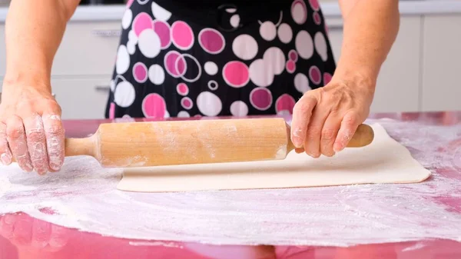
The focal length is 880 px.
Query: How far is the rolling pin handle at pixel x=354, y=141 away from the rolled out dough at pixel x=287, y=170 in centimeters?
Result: 9.7
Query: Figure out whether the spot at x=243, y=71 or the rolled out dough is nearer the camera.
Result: rolled out dough
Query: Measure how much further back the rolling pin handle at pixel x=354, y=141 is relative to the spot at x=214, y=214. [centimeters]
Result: 18.0
